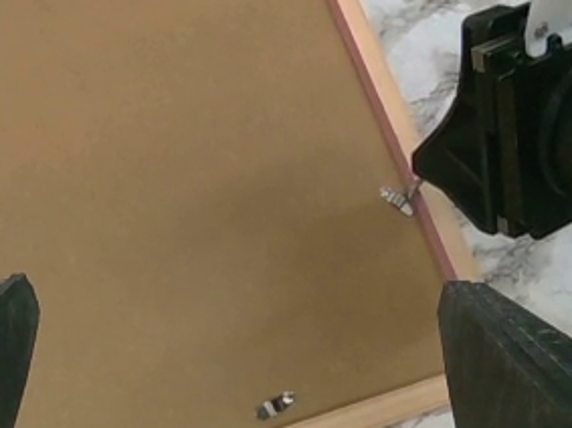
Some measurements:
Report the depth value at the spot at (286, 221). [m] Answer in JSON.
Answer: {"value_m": 0.451}
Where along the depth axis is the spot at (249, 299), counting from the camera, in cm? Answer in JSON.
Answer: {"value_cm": 42.7}
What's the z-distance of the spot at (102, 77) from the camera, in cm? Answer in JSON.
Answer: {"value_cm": 45.8}
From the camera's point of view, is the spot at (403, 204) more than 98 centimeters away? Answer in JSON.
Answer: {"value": false}
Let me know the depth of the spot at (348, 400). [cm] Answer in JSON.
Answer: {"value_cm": 41.9}
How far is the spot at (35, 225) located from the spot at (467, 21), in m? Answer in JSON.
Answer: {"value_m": 0.241}
